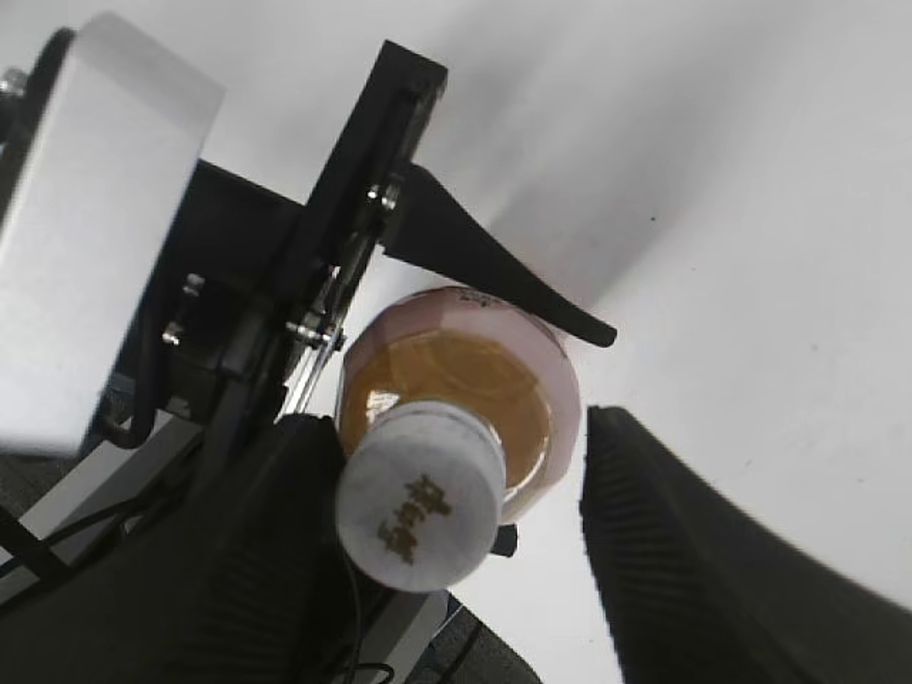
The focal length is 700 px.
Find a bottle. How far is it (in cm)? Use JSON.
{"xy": [458, 416], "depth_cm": 13.3}
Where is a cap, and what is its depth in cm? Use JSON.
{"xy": [422, 485], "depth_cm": 12.1}
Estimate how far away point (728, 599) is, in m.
0.067
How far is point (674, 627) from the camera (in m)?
0.079
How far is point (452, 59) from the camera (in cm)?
32.1
